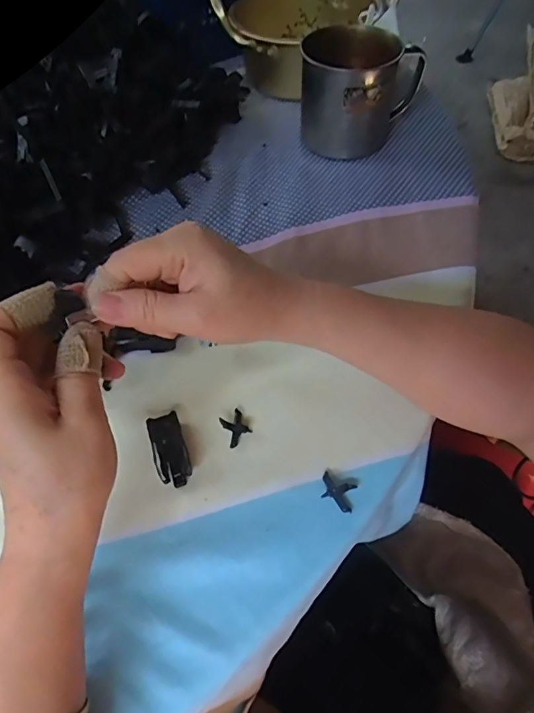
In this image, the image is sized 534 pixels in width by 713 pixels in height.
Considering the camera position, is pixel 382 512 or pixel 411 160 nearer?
pixel 382 512

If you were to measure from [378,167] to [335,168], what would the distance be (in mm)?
43

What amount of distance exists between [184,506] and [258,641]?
0.282ft

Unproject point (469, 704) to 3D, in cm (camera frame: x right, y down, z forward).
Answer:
(19.1, 32.7, 45.6)

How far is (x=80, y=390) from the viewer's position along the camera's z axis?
22.4cm

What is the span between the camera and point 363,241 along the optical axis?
41.4cm

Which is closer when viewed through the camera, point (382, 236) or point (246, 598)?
point (246, 598)

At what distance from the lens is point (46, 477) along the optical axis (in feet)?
0.68

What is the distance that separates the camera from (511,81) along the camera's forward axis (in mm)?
1989

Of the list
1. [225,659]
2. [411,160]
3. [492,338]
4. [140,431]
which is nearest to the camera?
[225,659]

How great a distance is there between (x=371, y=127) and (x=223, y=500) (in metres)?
0.39

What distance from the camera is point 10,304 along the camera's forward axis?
22.7cm

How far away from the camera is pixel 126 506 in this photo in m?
0.30

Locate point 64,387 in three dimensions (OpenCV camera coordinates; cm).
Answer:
(-9.5, 1.4, 22.7)

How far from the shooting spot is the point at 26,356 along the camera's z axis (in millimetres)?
239

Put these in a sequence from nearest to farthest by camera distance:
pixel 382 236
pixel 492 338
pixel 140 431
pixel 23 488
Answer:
pixel 23 488, pixel 492 338, pixel 140 431, pixel 382 236

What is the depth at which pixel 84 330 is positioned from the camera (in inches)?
9.39

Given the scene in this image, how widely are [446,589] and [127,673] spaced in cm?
33.9

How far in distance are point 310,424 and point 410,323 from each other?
0.09 meters

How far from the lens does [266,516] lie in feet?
0.96

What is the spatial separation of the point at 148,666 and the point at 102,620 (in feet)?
0.12

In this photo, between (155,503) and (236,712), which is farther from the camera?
(236,712)

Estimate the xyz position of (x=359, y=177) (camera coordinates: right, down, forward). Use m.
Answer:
(0.090, -0.175, 0.473)
